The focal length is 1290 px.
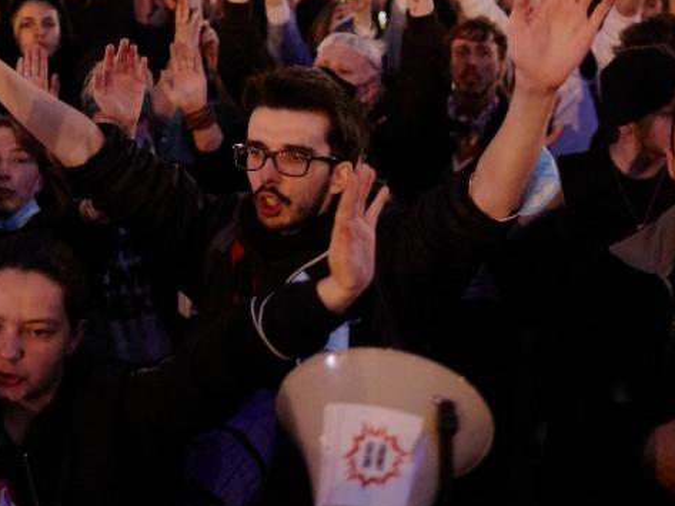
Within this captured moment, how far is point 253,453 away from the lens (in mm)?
2842

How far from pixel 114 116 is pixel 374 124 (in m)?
2.02

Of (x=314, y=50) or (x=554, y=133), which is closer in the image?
(x=554, y=133)

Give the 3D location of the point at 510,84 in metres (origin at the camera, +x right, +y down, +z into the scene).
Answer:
(0.82, -0.80, 6.18)

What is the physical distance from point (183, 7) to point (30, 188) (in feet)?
4.50

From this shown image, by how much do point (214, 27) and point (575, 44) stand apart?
5.40 meters

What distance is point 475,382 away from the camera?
4.56 metres

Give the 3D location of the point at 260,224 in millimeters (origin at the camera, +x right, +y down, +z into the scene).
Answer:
(-181, -67, 3014)

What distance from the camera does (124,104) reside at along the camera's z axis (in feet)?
12.3

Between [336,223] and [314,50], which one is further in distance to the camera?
[314,50]

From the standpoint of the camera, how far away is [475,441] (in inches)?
83.0

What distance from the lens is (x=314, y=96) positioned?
3054mm

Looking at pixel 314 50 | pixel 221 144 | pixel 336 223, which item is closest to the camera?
pixel 336 223

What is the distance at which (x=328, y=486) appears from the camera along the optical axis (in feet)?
6.55

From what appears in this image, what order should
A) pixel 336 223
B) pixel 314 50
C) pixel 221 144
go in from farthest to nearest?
1. pixel 314 50
2. pixel 221 144
3. pixel 336 223

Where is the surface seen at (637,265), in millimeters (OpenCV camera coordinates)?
(689, 29, 3018)

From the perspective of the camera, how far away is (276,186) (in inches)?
117

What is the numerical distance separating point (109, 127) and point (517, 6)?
4.05 feet

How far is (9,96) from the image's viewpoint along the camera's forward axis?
3.36 metres

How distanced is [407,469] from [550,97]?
1.05 m

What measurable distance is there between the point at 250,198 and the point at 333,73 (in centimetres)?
233

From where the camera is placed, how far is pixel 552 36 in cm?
273
